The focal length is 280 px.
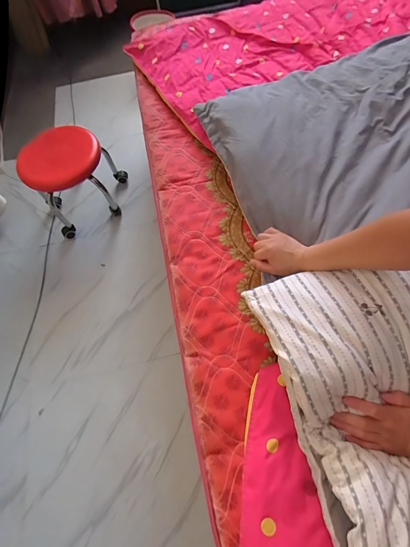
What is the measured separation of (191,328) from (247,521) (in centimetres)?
32.0

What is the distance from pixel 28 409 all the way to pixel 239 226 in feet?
3.147

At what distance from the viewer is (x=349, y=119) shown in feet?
2.322

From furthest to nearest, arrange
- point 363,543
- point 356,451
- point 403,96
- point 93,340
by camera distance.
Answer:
point 93,340 → point 403,96 → point 356,451 → point 363,543

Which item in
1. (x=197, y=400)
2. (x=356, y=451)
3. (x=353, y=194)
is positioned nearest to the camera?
(x=356, y=451)

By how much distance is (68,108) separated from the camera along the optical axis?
1747 mm

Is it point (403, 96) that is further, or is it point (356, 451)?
point (403, 96)

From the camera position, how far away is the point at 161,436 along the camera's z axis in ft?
2.961

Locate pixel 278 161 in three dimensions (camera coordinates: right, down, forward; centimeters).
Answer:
(17.1, -26.2, 64.6)

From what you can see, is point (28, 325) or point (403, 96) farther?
point (28, 325)

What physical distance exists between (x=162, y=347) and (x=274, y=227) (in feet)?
2.171

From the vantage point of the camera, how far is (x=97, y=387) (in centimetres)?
101.0

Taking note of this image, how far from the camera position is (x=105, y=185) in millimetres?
1376

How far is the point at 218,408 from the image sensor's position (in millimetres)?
511

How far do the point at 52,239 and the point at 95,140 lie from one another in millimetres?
482

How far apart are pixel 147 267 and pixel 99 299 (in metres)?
0.242

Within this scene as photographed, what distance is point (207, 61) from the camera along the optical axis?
3.225ft

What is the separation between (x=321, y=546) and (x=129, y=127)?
172.9cm

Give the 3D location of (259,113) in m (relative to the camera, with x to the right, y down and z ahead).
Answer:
(0.141, -0.415, 0.722)

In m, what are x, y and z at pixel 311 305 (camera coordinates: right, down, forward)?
(0.179, 0.054, 0.464)

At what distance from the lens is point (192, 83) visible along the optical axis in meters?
0.926

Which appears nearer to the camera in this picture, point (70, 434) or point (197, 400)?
point (197, 400)

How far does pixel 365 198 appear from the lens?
1.957 ft
